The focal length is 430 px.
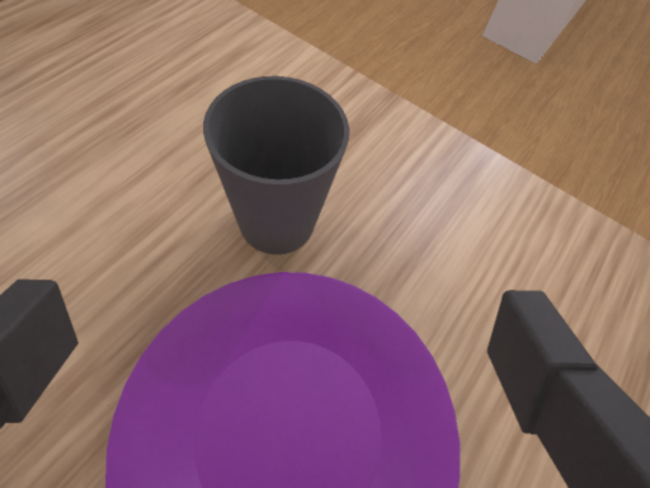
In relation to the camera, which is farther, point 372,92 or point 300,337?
point 372,92

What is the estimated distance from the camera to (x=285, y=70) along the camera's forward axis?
40.3 centimetres

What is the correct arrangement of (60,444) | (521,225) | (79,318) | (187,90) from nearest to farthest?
(60,444)
(79,318)
(521,225)
(187,90)

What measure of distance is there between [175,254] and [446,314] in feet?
0.634

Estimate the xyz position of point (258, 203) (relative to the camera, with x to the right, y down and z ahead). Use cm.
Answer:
(-3.7, -2.2, 23.8)

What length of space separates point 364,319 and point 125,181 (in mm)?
208

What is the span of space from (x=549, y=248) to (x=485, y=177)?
0.253ft

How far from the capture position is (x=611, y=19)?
1.780 metres

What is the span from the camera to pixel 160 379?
0.802 feet

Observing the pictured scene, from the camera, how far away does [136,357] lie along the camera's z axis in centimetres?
26.3

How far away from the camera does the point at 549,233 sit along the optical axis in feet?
1.120

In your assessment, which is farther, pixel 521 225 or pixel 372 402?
pixel 521 225

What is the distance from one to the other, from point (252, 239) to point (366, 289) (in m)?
0.087

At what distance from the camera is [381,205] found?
0.338 metres

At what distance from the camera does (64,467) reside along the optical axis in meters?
0.232

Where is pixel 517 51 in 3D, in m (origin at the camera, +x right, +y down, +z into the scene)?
(0.713, -0.713, 1.588)

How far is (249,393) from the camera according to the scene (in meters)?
0.256
